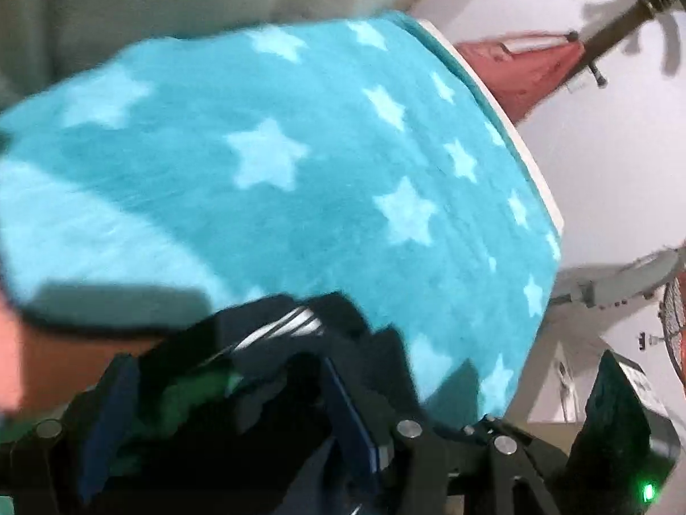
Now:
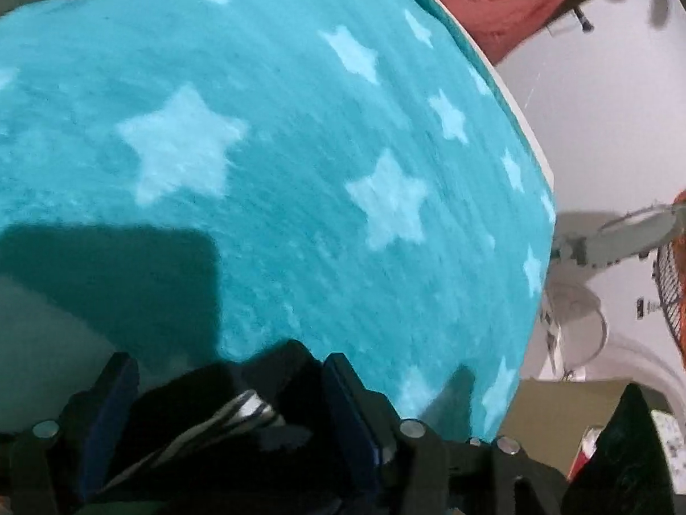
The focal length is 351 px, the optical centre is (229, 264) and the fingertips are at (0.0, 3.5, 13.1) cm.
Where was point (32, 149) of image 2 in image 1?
[166, 139]
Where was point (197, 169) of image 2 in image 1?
[275, 171]
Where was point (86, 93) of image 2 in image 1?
[206, 110]
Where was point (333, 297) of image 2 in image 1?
[362, 270]
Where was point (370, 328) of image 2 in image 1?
[388, 297]
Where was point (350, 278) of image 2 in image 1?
[374, 260]
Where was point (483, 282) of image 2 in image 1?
[479, 282]
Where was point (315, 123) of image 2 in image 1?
[355, 153]
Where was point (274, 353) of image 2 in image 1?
[320, 300]
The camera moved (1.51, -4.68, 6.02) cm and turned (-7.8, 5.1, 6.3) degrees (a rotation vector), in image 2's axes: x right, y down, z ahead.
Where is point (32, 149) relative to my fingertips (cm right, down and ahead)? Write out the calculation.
Match in image 1: (166, 139)
Lens distortion: too large to triangulate
Estimated depth ≈ 11.5 cm
Right of the camera ≈ -7.6 cm
Down from the camera ≈ -4.4 cm
From the fingertips = (right, down, depth) - fingertips = (-7.6, -4.4, 11.5) - (0.0, 3.5, 13.1) = (-7.6, -7.9, -1.6) cm
Is that point where the fingertips would close? no
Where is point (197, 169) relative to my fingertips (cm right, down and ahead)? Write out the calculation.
Match in image 1: (275, 171)
Lens distortion: small
Without the rotation = (275, 171) rotated by (7.8, -5.1, -6.3) degrees = (231, 115)
Shift in y = 115 - 169 = -54 px
Pixels from centre = 115 - 264 = -149 px
Depth = (focal length * move down - pixels from centre * move ahead) / shift = (351 * (-4.68) - (-149) * 6.02) / (-54) = (-1642.68 - (-896.98)) / (-54) = -745.7 / (-54) = 13.8 cm
Right of the camera = (x - centre x) * depth / focal length = (197 - 229) * 13.8 / 351 = -1.3 cm
Down from the camera = (y - centre y) * depth / focal length = (169 - 264) * 13.8 / 351 = -3.7 cm
From the fingertips = (right, down, depth) - fingertips = (-1.3, -3.7, 13.8) - (0.0, 3.5, 13.1) = (-1.3, -7.2, 0.7) cm
Is that point where the fingertips would close? no
